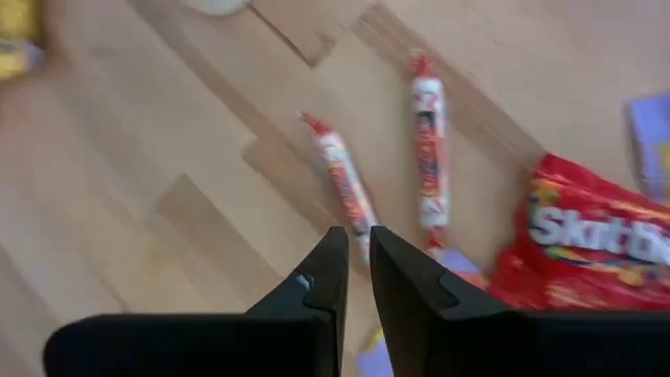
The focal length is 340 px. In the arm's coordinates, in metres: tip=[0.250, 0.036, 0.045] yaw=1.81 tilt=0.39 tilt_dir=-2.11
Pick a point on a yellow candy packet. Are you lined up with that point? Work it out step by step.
Yellow candy packet: at (22, 53)
Going straight down, the gripper lands at: (388, 217)
Error right in the image ≈ -0.203 m
Error up in the image ≈ 0.085 m
Image right, in the arm's axes = (cos(yaw), sin(yaw)) = (cos(1.81), sin(1.81)) = (-0.237, 0.972)
Image up, in the arm's axes = (-sin(yaw), cos(yaw)) = (-0.972, -0.237)
Move = error right × image right + error up × image up = -0.203 × (-0.237, 0.972) + 0.085 × (-0.972, -0.237) = (-0.035, -0.217) m
Target = tip + move = (0.250, 0.036) + (-0.035, -0.217) = (0.215, -0.181) m
Length of the move = √((-0.035)² + (-0.217)²) = 0.220 m
Lined up (within 0.02 m)? 0.220 ≥ 0.02, so no
